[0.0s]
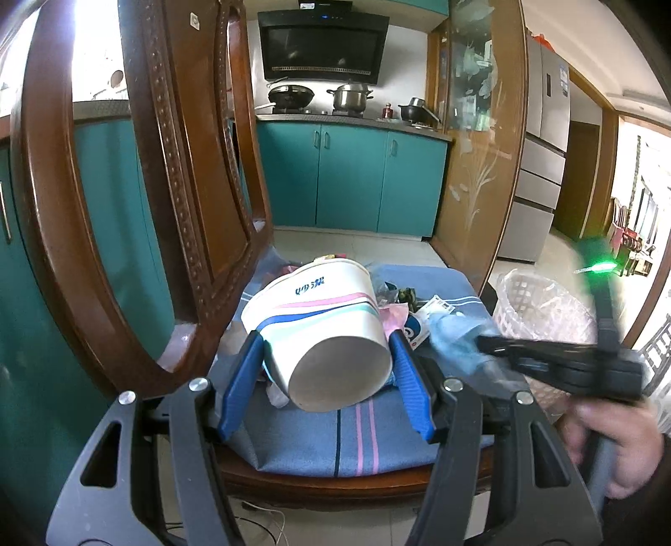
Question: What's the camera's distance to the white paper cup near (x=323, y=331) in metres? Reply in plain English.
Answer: As far as I can tell, the white paper cup near (x=323, y=331) is 0.10m from the camera.

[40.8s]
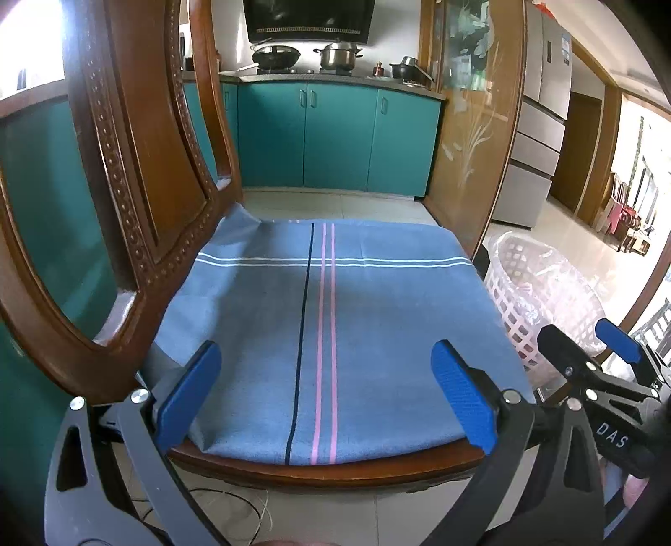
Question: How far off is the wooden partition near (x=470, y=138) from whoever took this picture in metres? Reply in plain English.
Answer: The distance from the camera to the wooden partition near (x=470, y=138) is 1.06m.

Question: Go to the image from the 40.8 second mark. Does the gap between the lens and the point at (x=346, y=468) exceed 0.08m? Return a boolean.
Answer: true

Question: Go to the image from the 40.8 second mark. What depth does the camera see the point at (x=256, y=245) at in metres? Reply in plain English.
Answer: Looking through the camera, the point at (x=256, y=245) is about 0.40m away.

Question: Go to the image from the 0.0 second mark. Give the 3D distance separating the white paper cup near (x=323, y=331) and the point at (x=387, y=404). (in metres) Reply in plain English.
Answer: In the real scene, the white paper cup near (x=323, y=331) and the point at (x=387, y=404) are separated by 0.20m, point to point.

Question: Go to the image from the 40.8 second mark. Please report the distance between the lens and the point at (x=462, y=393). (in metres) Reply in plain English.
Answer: The distance between the lens and the point at (x=462, y=393) is 0.08m.

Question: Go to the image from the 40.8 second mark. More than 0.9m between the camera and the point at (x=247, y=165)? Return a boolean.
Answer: true

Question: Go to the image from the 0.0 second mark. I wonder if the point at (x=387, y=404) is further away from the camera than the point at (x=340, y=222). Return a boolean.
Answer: false

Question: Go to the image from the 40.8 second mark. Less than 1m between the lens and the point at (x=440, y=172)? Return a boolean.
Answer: false

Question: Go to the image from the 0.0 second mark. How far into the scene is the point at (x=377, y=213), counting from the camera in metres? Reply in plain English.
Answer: The estimated depth of the point at (x=377, y=213) from the camera is 1.68m.

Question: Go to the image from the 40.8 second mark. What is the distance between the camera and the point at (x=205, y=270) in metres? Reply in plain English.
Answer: The estimated depth of the point at (x=205, y=270) from the camera is 0.35m.

